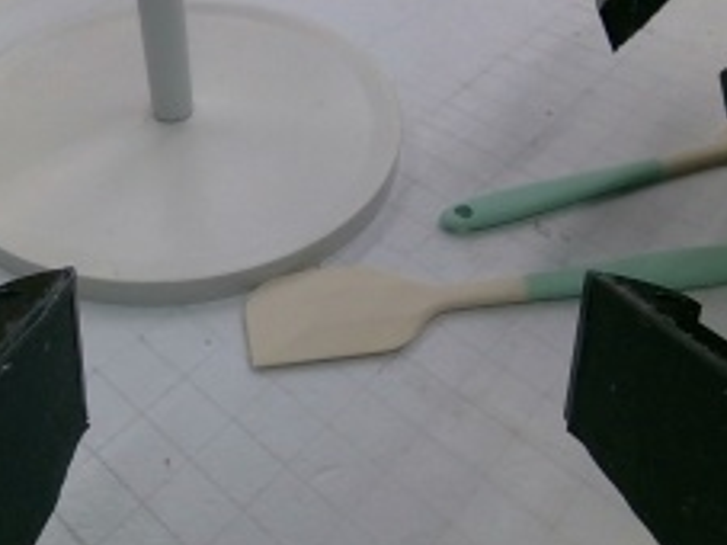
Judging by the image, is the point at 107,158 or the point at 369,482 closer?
the point at 369,482

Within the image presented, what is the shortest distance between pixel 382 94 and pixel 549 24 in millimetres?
137

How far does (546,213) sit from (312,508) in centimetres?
16.4

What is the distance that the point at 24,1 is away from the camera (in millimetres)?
385

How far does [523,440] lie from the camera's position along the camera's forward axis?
0.23 metres

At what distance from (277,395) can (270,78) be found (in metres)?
0.17

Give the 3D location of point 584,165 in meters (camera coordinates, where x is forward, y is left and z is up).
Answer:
(0.331, -0.097, 0.048)

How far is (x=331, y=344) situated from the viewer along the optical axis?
246mm

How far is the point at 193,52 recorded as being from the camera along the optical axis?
1.130 feet

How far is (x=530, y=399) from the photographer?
0.24m

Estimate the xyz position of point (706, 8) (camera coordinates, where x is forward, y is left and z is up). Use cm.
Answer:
(44.3, -19.9, 15.6)

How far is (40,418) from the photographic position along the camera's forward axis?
0.262 feet

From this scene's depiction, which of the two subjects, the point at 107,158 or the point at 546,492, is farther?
the point at 107,158

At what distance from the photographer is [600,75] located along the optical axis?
1.256 feet

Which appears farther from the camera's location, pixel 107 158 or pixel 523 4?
pixel 523 4

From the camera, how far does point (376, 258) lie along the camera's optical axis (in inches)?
10.96

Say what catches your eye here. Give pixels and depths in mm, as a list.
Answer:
- pastry brush (635, 174): 320 mm

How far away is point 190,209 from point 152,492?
114 mm
